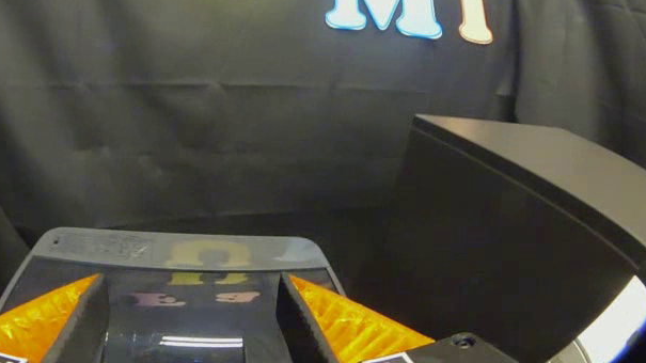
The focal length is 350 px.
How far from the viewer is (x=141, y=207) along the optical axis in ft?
2.598

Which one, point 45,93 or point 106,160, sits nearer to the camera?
point 45,93

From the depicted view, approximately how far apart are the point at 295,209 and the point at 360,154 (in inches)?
9.90

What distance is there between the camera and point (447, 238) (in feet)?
1.073

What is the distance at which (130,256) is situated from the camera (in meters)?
0.342

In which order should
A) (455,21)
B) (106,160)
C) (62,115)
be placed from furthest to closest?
(455,21), (106,160), (62,115)

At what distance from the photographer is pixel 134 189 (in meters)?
0.764

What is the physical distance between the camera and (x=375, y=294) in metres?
0.445

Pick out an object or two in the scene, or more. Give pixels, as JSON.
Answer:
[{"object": "dark box", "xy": [515, 229]}]

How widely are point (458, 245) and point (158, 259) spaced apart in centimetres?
31.5

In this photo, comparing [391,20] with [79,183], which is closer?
[79,183]

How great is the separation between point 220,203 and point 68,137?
0.427 m

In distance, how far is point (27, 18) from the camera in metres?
0.440

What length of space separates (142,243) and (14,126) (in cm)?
48.7

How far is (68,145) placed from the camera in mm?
613

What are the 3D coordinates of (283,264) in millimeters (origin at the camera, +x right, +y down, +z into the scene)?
(-41, 112, 402)

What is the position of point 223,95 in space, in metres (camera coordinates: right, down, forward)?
(-0.228, -0.233, 0.774)

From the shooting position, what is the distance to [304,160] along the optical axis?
3.028 ft
